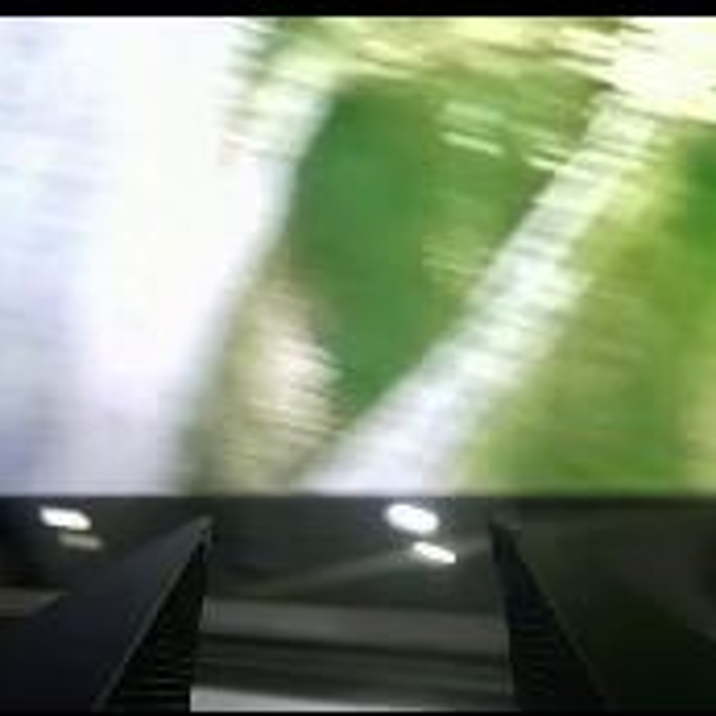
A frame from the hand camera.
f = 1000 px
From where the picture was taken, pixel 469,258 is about 266 mm away.
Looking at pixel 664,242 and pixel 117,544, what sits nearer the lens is pixel 664,242.
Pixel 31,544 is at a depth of 388 mm.
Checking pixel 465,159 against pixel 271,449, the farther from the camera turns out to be pixel 271,449.
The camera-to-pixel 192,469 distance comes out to 337 mm.
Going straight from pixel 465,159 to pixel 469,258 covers 26 mm.
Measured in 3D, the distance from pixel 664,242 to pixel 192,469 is 174 mm.
